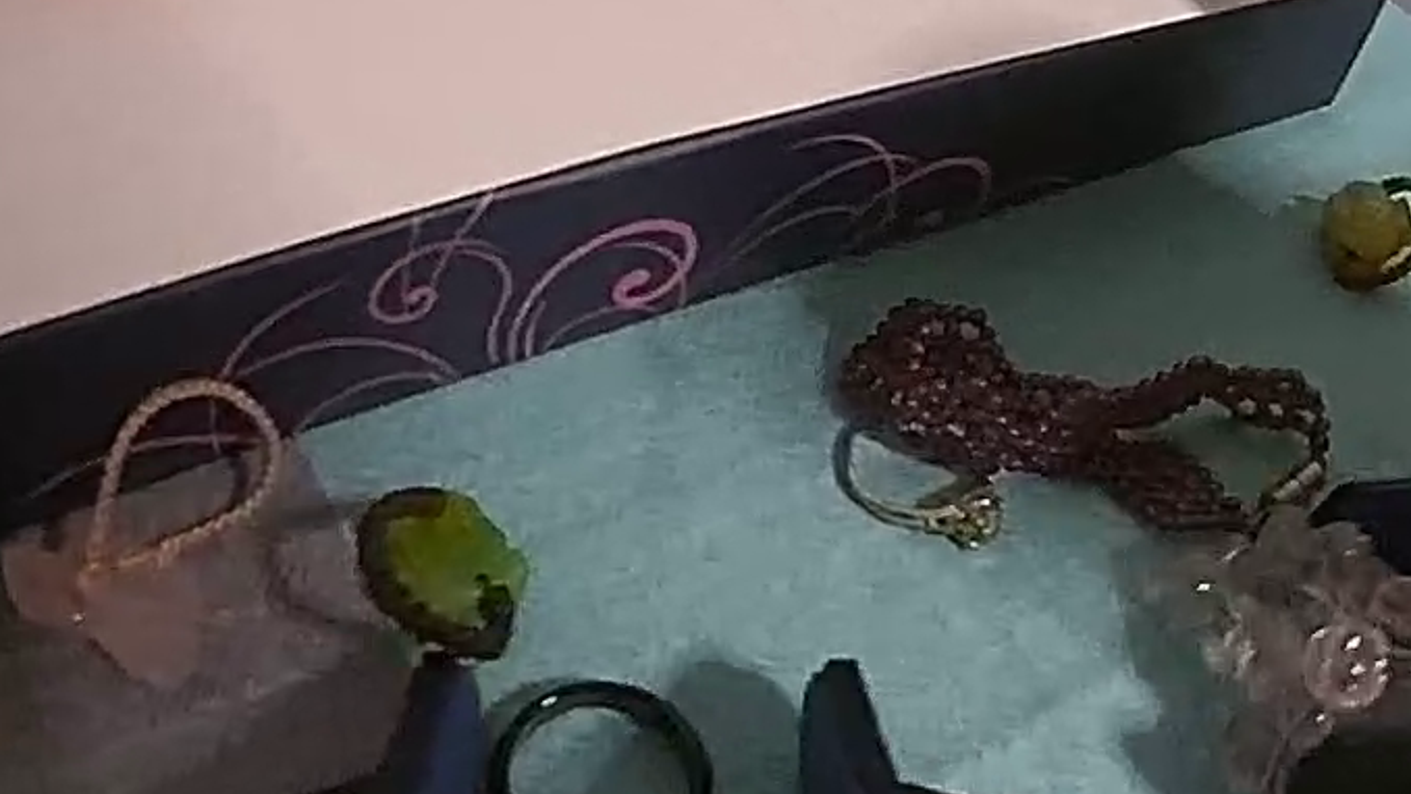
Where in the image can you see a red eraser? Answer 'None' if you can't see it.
None
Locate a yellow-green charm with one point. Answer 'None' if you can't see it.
column 1370, row 229
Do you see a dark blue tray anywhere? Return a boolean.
true
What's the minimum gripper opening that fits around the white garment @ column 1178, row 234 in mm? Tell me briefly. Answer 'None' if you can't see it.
None
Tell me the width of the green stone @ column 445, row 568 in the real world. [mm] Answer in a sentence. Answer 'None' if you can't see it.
From the image, the width of the green stone @ column 445, row 568 is estimated at 22 mm.
